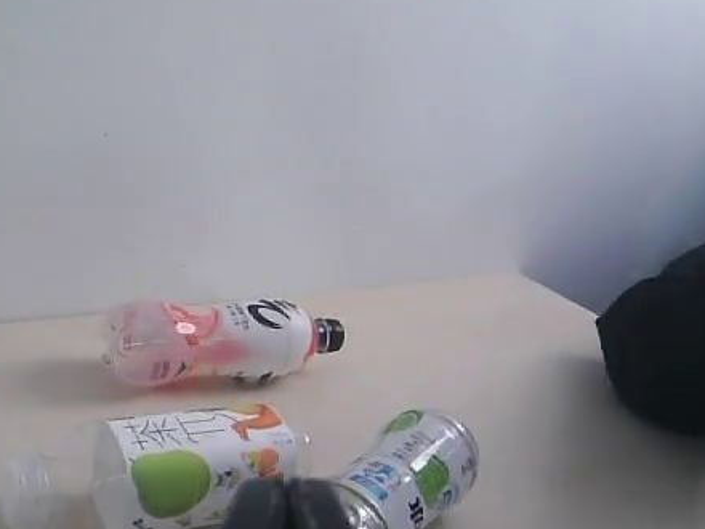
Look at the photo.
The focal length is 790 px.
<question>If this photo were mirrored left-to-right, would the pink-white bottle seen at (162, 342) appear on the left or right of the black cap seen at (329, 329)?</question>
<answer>right</answer>
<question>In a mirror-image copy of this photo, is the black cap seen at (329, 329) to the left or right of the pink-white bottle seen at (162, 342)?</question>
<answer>left</answer>
